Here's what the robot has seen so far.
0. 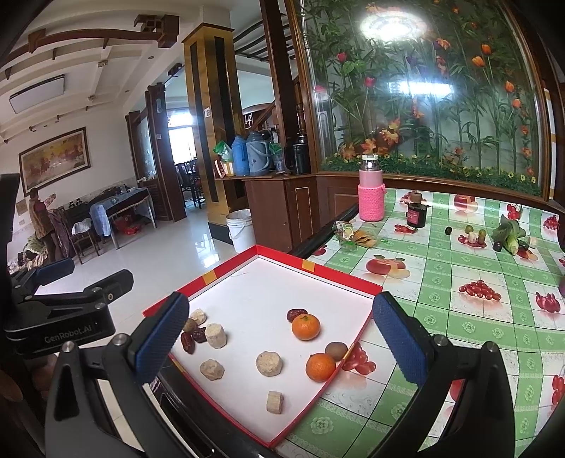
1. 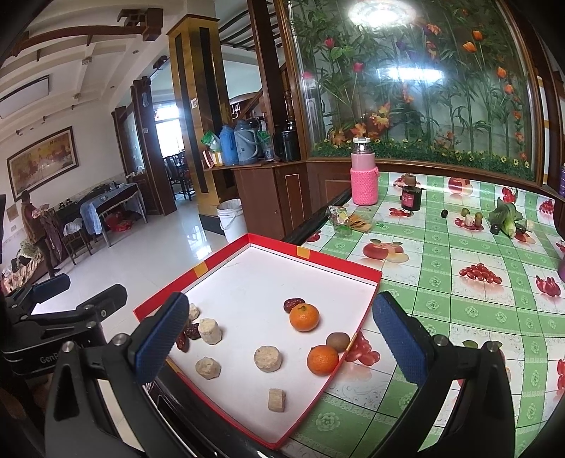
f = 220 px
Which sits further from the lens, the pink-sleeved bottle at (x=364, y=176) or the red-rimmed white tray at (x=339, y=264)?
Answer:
pink-sleeved bottle
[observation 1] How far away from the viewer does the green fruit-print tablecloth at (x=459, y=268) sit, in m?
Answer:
0.28
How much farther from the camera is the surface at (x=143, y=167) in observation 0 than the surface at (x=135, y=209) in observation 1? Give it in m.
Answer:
0.61
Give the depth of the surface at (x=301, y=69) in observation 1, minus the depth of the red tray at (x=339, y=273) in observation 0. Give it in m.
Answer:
0.92
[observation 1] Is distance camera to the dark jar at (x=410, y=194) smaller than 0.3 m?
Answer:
No.
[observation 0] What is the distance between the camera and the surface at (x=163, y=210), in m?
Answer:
3.57
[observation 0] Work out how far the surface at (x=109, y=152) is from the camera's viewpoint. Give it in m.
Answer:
3.44
